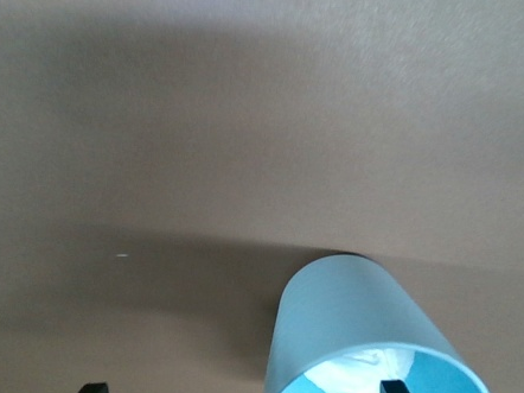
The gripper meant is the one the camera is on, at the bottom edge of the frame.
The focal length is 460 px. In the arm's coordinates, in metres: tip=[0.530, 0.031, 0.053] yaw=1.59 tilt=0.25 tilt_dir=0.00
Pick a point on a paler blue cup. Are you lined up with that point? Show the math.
Paler blue cup: pixel (343, 308)
Spot straight below the gripper: (253, 303)
Error right in the picture ≈ 0.035 m
Error up in the picture ≈ 0.029 m
Picture right, in the arm's axes = (cos(yaw), sin(yaw)) = (cos(1.59), sin(1.59)) = (-0.019, 1.000)
Picture up, in the arm's axes = (-sin(yaw), cos(yaw)) = (-1.000, -0.019)
Move = error right · picture right + error up · picture up = 0.035 · (-0.019, 1.000) + 0.029 · (-1.000, -0.019) = (-0.030, 0.034) m
Target = tip + move = (0.530, 0.031) + (-0.030, 0.034) = (0.500, 0.065) m
Length of the move = √((-0.030)² + 0.034²) = 0.045 m
Lined up (within 0.02 m)? 0.045 ≥ 0.02, so no
